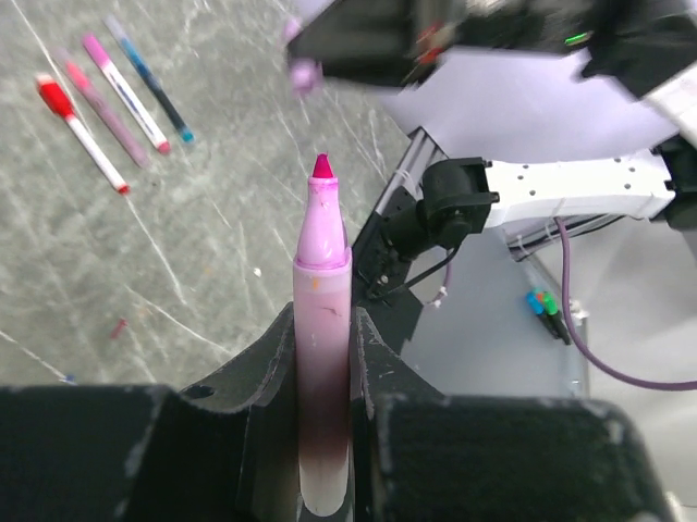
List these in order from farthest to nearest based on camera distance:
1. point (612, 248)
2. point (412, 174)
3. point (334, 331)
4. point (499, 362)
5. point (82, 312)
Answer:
point (612, 248), point (412, 174), point (499, 362), point (82, 312), point (334, 331)

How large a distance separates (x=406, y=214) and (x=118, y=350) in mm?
348

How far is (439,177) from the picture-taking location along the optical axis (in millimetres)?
471

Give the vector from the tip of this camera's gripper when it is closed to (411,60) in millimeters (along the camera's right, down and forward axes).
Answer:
(45, -142, 109)

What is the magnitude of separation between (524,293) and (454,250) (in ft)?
1.076

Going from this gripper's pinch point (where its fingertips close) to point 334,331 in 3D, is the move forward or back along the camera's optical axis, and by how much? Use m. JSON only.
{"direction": "back", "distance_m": 0.042}

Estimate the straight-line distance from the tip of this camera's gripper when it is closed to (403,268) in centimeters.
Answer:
41.5

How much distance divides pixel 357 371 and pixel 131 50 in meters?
0.450

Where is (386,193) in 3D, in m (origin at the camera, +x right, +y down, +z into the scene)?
(0.056, -0.102, 0.615)

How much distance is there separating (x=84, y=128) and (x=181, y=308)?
169 millimetres

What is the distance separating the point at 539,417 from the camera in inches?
1.35

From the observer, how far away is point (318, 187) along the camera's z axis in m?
0.100

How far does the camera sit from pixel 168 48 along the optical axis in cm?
45.1

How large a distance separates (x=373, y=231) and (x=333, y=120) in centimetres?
17.6

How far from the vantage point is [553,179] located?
0.455 meters

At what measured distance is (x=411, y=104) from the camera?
750 millimetres

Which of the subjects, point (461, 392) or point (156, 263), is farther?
point (461, 392)

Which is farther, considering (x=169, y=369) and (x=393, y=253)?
(x=393, y=253)

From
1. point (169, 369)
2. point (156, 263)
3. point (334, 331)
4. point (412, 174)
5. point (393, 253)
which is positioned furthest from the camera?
point (412, 174)

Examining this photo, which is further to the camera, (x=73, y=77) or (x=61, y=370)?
(x=73, y=77)

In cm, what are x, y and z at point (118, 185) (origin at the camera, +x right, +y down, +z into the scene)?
(-19.0, -6.5, 35.2)

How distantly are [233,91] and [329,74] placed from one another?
0.251 m

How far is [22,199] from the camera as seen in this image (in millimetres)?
305

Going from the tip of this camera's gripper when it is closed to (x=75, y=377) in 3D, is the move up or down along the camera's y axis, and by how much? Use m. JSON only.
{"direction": "down", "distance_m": 0.060}

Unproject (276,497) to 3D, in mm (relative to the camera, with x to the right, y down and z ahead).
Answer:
(-14, 45, 81)

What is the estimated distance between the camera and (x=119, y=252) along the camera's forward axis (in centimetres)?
33.6

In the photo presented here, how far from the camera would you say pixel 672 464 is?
48.43 inches
